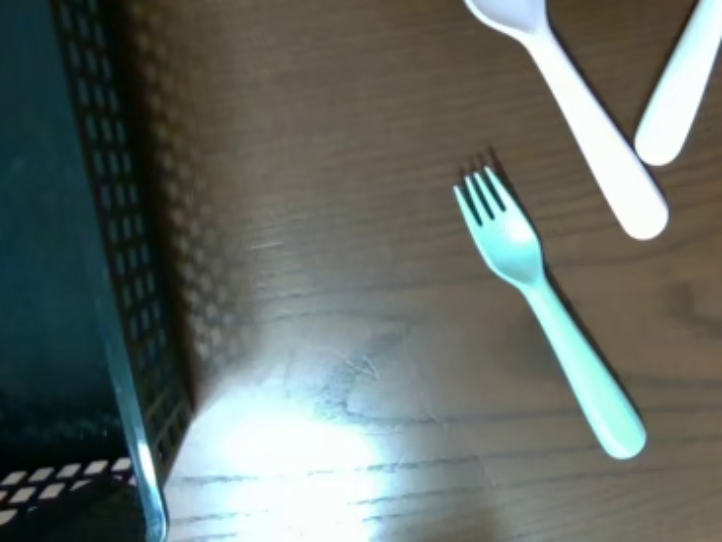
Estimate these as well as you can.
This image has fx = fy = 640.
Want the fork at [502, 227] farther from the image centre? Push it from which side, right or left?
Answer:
Left.
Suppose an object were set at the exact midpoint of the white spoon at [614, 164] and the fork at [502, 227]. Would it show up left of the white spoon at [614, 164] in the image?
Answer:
Yes.
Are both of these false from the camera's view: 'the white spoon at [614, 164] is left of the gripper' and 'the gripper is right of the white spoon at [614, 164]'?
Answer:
Yes.
